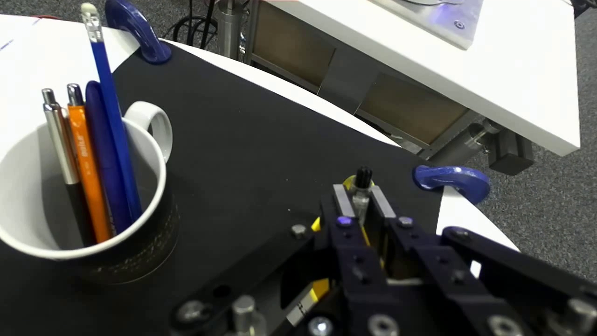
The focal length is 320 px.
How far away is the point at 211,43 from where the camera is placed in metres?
0.930

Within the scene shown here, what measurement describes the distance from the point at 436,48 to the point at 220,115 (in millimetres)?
309

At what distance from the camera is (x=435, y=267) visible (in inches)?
3.62

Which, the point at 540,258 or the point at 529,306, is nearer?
the point at 529,306

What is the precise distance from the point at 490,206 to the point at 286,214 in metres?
1.279

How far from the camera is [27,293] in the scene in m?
0.230

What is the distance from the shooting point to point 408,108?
27.67 inches

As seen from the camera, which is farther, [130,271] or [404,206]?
[404,206]

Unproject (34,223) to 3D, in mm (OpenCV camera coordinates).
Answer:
(-161, 35, 199)

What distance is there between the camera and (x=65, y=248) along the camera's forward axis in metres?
0.222

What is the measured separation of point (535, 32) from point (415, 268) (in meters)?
0.590

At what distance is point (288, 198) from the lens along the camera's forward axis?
309 mm

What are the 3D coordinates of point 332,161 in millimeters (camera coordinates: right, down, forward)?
(42, -7, 340)

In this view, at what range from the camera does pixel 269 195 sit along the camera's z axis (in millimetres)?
306

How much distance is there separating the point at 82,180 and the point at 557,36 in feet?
2.238

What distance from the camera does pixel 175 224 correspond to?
246mm

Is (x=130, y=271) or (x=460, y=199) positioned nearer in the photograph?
(x=130, y=271)
